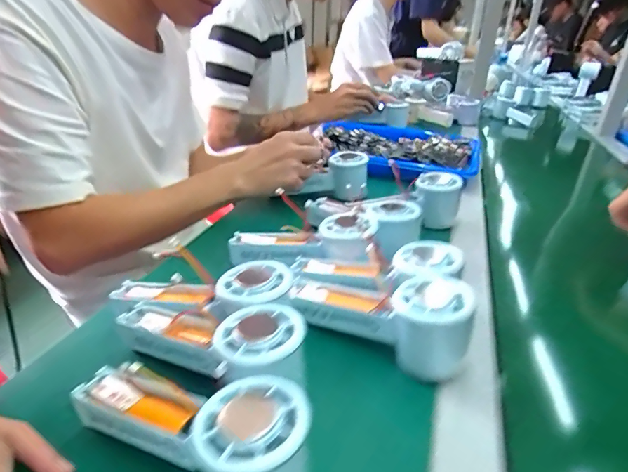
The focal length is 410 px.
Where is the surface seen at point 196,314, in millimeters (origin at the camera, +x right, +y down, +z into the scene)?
(-87, 58, 308)

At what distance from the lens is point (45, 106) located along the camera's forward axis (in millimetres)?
461

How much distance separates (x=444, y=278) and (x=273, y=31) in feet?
2.942

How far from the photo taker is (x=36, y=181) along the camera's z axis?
17.93 inches

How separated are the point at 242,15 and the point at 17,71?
0.575 meters

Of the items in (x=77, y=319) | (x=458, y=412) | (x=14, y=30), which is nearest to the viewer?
(x=458, y=412)

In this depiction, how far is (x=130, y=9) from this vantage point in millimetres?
552

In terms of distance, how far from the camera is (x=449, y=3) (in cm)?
215.3

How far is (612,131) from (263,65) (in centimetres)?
102.0

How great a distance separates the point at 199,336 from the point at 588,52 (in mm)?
2527

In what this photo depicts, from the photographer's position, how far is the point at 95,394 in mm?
256

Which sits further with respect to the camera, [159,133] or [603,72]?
[603,72]

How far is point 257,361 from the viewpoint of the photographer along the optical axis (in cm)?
24.3

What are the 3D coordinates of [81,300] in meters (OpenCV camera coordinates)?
(-0.351, 0.099, 0.637)

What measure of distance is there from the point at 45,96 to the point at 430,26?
173.5 centimetres

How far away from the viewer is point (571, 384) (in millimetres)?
724

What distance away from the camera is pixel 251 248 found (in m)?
0.432

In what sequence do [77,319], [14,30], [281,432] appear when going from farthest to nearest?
[77,319] > [14,30] > [281,432]

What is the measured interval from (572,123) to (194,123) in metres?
1.278

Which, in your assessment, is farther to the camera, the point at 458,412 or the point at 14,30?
the point at 14,30

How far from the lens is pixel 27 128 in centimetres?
45.0

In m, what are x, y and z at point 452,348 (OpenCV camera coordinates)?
(0.105, 0.085, 0.307)
